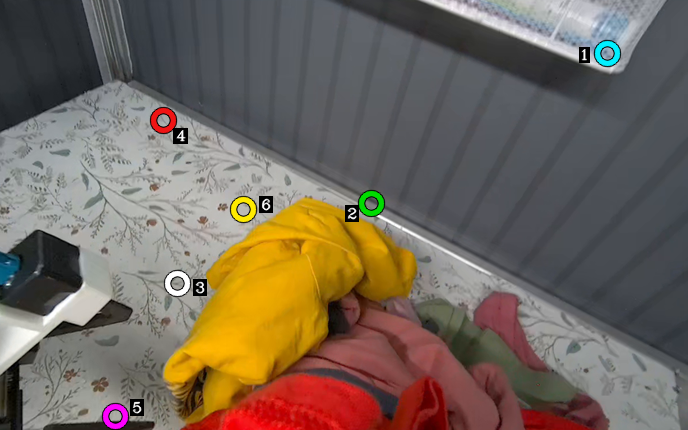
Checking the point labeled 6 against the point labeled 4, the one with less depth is the point labeled 6.
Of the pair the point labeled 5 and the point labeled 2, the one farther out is the point labeled 2.
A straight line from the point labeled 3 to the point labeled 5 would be 0.168 m long.
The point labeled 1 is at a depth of 0.356 m.
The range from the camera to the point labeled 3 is 0.525 m.
